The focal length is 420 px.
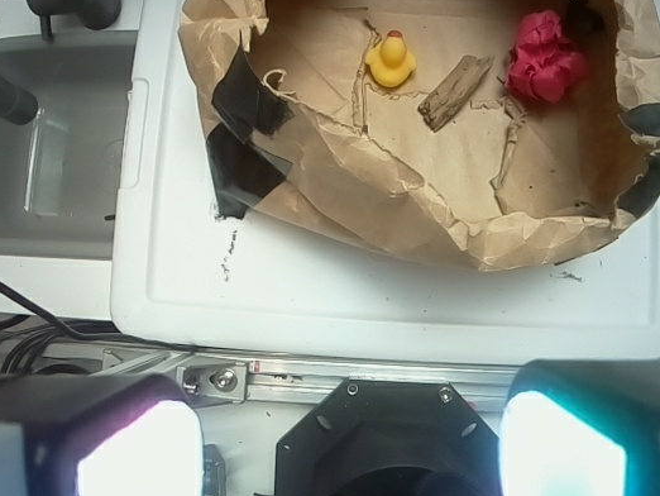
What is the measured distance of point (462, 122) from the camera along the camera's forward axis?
295 millimetres

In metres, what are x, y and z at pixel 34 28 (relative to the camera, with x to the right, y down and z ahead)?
(-0.259, -0.192, 0.344)

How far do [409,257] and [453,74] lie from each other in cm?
16.5

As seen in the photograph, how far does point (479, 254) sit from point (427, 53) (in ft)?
0.633

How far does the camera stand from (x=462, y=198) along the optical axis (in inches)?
11.38

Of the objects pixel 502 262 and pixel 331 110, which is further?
pixel 331 110

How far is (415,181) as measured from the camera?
6.48 inches

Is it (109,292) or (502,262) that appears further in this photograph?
(109,292)

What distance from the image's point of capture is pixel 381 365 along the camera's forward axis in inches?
11.16

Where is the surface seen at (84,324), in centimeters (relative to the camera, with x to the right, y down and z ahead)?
(-19.0, 5.9, 31.6)

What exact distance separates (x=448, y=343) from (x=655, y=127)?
17.2cm

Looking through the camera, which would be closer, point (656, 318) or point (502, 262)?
point (502, 262)

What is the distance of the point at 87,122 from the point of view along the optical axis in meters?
0.356

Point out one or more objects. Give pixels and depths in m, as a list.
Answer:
- white lid (395, 299): 0.285 m
- red paper wad (546, 57): 0.256 m
- yellow duck (391, 60): 0.279 m
- brown paper basin (369, 185): 0.172 m
- grey tub (41, 158): 0.357 m

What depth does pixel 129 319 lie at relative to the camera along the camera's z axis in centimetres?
29.5

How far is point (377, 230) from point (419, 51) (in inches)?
6.96

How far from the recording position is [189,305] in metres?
0.292

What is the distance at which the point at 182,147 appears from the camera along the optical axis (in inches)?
11.93
